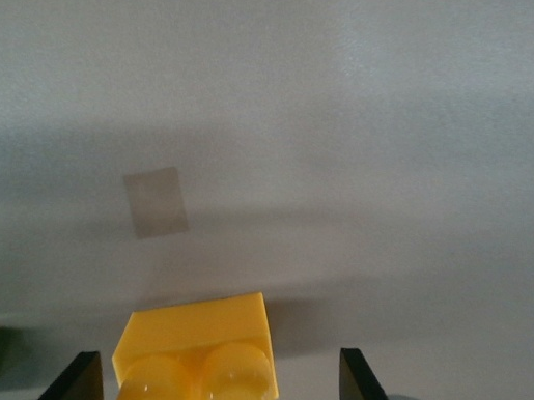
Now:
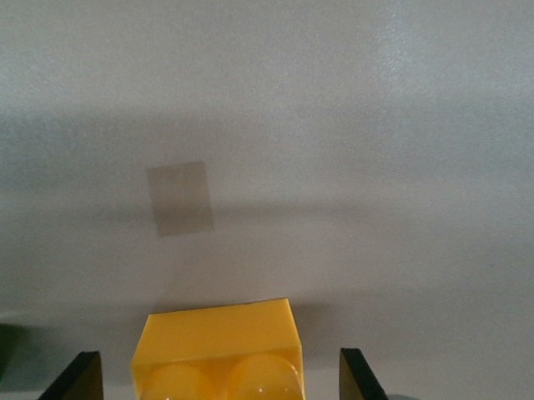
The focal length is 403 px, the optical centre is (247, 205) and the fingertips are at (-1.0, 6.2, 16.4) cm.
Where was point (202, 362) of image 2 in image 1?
[179, 352]
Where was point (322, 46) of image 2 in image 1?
[280, 55]
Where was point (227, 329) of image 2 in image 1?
[204, 322]
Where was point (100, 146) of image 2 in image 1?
[79, 157]
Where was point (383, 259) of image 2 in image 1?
[349, 251]
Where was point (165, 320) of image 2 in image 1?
[146, 317]
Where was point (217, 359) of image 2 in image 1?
[193, 349]
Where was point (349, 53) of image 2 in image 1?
[305, 61]
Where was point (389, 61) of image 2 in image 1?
[342, 67]
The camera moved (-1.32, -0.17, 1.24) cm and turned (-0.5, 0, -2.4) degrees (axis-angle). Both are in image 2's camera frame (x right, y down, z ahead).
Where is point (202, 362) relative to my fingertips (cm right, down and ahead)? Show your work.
Same point in image 1: (179, 352)
Lens distortion: small
With the camera's turn undone = (179, 352) rotated by (0.5, 0, 2.4) degrees = (173, 345)
Shift in x = 173 − 202 = -29 px
Pixels from centre = 173 − 247 = -74 px
Depth = (focal length × move right − pixels from centre × move ahead) ÷ shift = (403 × (-1.32) − (-74) × 1.24) ÷ (-29) = (-531.96 − (-91.76)) ÷ (-29) = -440.2 ÷ (-29) = 15.2 cm
Right of the camera = (x − centre x) × depth ÷ focal length = (202 − 247) × 15.2 ÷ 403 = -1.7 cm
Down from the camera = (y − centre y) × depth ÷ focal length = (362 − 205) × 15.2 ÷ 403 = 5.9 cm
Offset = (right, down, depth) − fingertips = (-1.7, 5.9, 15.2) − (-1.0, 6.2, 16.4) = (-0.7, -0.3, -1.2) cm
Is that point where the fingertips would close? yes
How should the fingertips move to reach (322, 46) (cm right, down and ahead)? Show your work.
Same point in image 1: (280, 55)
Lens distortion: small
With the camera's turn undone = (280, 55) rotated by (0.5, 0, 2.4) degrees = (286, 53)
Shift in x = 286 − 322 = -36 px
Pixels from centre = 286 − 247 = 39 px
Depth = (focal length × move right − pixels from centre × move ahead) ÷ shift = (403 × (-1.32) − 39 × 1.24) ÷ (-36) = (-531.96 − 48.36) ÷ (-36) = -580.32 ÷ (-36) = 16.1 cm
Right of the camera = (x − centre x) × depth ÷ focal length = (322 − 247) × 16.1 ÷ 403 = 3.0 cm
Down from the camera = (y − centre y) × depth ÷ focal length = (46 − 205) × 16.1 ÷ 403 = -6.4 cm
Offset = (right, down, depth) − fingertips = (3.0, -6.4, 16.1) − (-1.0, 6.2, 16.4) = (4.0, -12.6, -0.3) cm
Is that point where the fingertips would close? no
